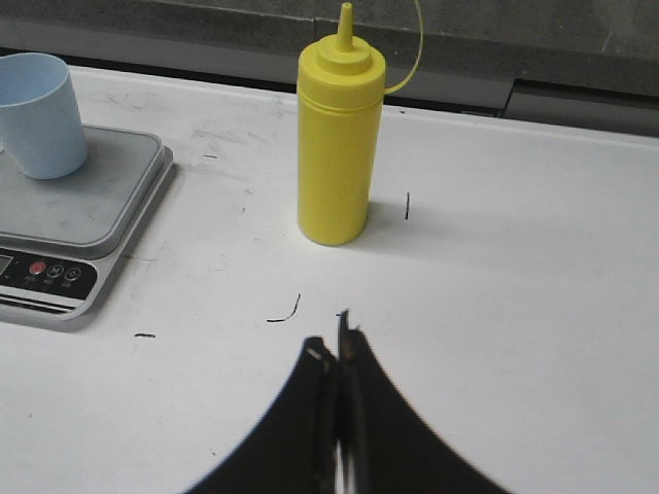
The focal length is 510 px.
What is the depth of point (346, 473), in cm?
9.2
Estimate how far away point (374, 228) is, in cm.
47.2
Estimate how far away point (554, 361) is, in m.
0.39
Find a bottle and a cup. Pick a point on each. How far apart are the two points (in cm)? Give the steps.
Bottle: pixel (339, 139), depth ~ 36.4 cm
Cup: pixel (40, 113), depth ~ 38.6 cm
Offset across the image ~ 22.6 cm
Depth offset = 38.6 - 36.4 = 2.2 cm
Total distance = sqrt(offset across the image**2 + depth offset**2) = sqrt(22.6**2 + 2.2**2) = 22.7 cm
